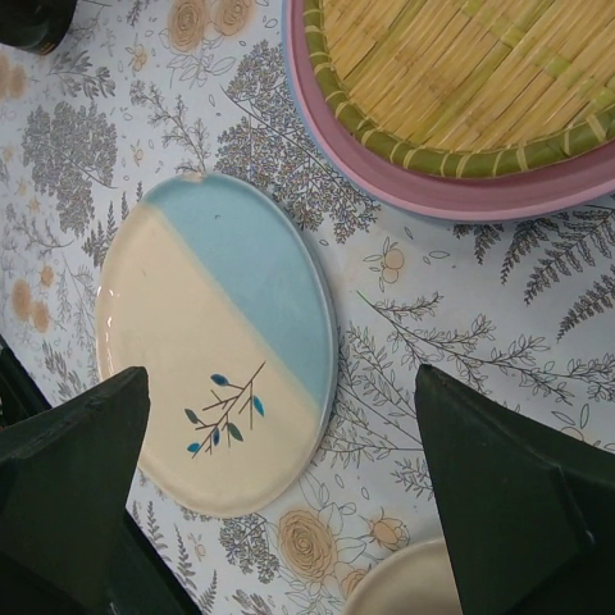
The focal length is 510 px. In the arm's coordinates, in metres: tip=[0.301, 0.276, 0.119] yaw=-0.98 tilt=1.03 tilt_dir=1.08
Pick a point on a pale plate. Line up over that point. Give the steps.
Pale plate: pixel (411, 583)
Spot straight below the gripper: (424, 353)
Error right in the picture ≈ -0.001 m
Error up in the picture ≈ -0.103 m
Picture right, in the arm's axes = (cos(yaw), sin(yaw)) = (cos(-0.98), sin(-0.98)) = (0.557, -0.830)
Picture up, in the arm's axes = (-sin(yaw), cos(yaw)) = (0.830, 0.557)
Move = error right × picture right + error up × picture up = -0.001 × (0.557, -0.830) + (-0.103) × (0.830, 0.557) = (-0.086, -0.057) m
New position = tip + move = (0.301, 0.276) + (-0.086, -0.057) = (0.215, 0.219) m
Length of the move = √((-0.086)² + (-0.057)²) = 0.103 m
Lined up before the move (within 0.02 m)? 0.103 ≥ 0.02, so no
